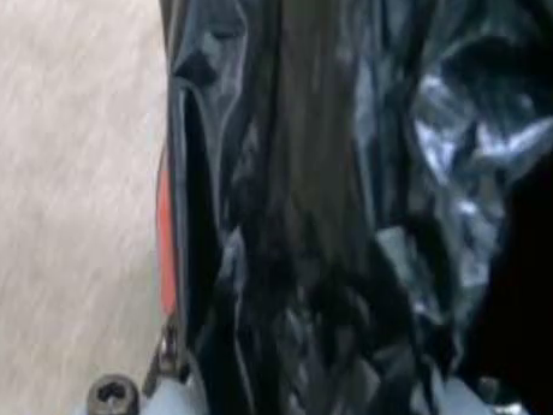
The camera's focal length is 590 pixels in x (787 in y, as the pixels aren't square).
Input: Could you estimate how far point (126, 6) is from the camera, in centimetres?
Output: 39 cm
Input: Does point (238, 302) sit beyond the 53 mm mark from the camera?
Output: yes
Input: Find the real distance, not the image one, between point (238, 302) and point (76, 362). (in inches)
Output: 12 in
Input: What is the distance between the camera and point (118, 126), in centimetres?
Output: 38 cm
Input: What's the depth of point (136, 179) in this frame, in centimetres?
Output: 39 cm
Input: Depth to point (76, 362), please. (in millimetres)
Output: 361 mm
